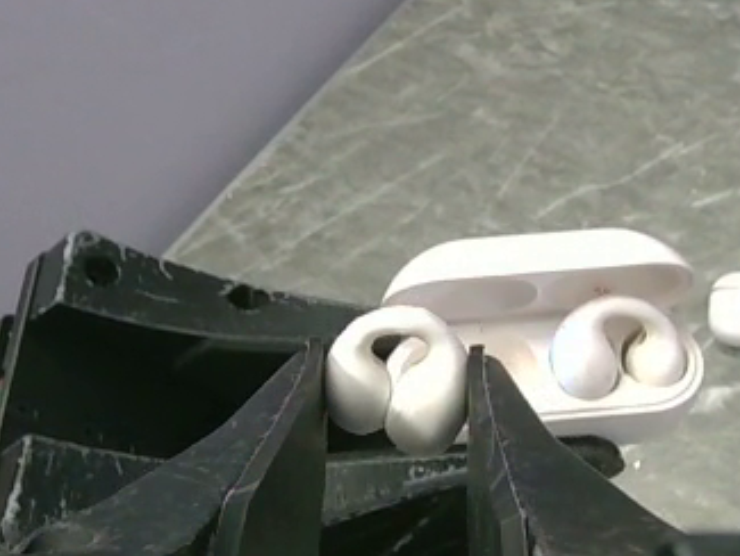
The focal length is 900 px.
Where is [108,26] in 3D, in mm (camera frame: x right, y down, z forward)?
(-179, -173, 624)

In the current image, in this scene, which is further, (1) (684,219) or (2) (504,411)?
(1) (684,219)

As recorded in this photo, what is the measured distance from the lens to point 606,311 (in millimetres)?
180

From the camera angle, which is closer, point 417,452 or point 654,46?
point 417,452

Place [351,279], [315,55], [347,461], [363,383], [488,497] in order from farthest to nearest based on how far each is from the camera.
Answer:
[315,55] → [351,279] → [347,461] → [363,383] → [488,497]

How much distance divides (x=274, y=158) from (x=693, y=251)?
13.14 inches

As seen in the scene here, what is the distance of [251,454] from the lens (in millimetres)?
100

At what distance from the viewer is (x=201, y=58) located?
686mm

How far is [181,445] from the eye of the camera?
0.673 ft

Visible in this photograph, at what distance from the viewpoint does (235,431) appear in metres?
0.108

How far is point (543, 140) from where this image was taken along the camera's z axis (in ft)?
2.062

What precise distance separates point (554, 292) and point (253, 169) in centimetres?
55.9

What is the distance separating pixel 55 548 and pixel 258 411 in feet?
0.145

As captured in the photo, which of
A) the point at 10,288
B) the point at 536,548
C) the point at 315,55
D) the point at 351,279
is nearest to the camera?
the point at 536,548

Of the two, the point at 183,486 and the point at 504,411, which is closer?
the point at 183,486

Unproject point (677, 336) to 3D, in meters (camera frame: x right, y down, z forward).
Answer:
(0.064, 0.012, 0.182)

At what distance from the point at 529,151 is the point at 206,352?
465mm

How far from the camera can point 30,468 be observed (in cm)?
16.7

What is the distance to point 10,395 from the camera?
7.19 inches

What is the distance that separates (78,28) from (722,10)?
0.452 m

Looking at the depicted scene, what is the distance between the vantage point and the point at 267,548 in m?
0.092

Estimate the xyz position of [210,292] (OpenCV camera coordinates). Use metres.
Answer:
(-0.036, 0.003, 0.207)

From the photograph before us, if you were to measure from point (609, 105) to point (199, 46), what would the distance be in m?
0.307
